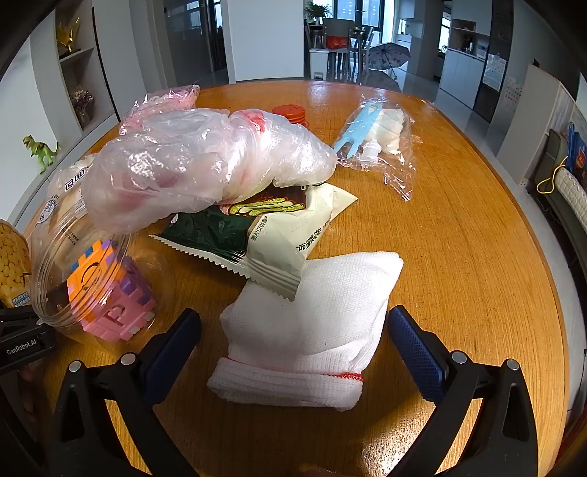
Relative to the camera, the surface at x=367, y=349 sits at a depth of 3.7 inches.
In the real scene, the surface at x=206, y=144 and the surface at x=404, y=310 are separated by 4.7 inches, point to point.
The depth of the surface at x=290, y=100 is 12.6 inches.
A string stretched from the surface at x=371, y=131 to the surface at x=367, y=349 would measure 7.4 inches.
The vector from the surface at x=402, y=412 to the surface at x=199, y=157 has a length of 6.0 inches.
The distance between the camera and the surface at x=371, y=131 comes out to 7.3 inches.
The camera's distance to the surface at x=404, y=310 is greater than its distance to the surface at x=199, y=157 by 1.1 inches.
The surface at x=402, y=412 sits 3.3 inches from the camera.
